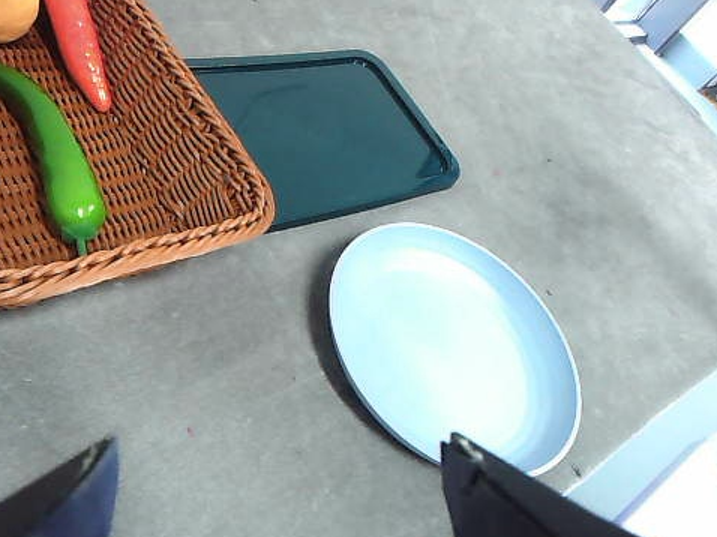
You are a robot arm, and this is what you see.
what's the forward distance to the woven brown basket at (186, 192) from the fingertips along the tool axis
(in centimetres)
31.9 cm in the pointing direction.
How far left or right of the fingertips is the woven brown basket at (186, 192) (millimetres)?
Just about 61 mm to the left.
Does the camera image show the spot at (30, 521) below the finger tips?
Yes.
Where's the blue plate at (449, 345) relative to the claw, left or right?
Should be right.
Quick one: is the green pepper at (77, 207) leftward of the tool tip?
Yes
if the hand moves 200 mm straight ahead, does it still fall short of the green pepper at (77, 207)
Yes
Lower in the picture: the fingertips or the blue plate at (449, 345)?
The fingertips are lower in the picture.
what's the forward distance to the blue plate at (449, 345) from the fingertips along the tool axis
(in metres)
0.338 m in the pointing direction.
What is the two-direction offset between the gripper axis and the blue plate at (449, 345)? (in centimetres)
Move the gripper 12.0 cm to the right and 11.7 cm down.
